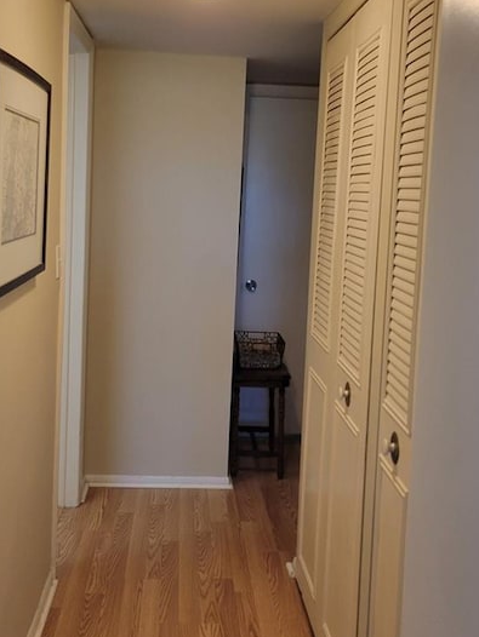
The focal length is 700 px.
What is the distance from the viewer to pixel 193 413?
11.6 feet

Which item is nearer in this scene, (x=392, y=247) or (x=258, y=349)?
(x=392, y=247)

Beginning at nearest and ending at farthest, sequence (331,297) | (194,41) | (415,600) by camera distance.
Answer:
(415,600) → (331,297) → (194,41)

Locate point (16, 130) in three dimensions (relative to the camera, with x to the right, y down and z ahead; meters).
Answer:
(-0.54, -0.46, 1.64)

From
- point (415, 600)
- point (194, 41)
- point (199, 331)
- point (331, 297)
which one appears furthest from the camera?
point (199, 331)

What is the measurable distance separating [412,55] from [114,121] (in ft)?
6.46

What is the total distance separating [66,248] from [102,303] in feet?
1.44

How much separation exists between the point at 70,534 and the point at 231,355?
43.5 inches

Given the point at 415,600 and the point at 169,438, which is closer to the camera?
the point at 415,600

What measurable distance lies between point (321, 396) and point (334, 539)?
18.8 inches

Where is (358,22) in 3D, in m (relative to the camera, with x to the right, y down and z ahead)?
(0.35, -0.88, 2.02)

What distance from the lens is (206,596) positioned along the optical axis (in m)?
2.73

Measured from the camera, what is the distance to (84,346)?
3.24m

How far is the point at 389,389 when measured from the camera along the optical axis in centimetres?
170

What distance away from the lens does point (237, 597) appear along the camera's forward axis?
273cm

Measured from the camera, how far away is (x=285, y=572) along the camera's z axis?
9.58ft

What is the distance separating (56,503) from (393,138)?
1.86 m

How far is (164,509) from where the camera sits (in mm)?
3382

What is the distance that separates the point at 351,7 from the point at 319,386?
127cm

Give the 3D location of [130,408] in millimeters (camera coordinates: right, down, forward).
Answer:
(-547, 447, 3510)

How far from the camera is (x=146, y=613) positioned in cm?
260

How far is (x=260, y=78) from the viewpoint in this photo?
3.78 meters

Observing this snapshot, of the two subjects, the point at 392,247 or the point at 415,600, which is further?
the point at 392,247
